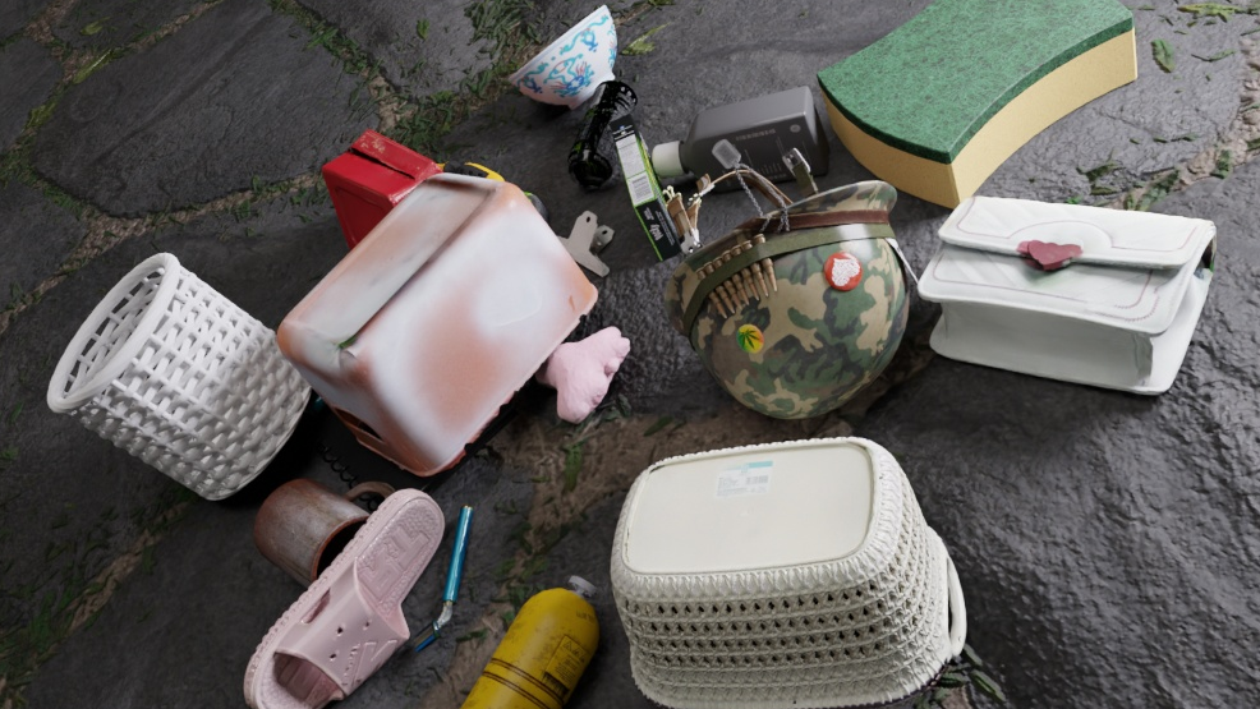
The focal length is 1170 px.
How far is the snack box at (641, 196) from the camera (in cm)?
122.7
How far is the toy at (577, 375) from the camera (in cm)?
111.7
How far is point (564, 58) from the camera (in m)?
1.360
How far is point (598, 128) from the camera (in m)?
1.307
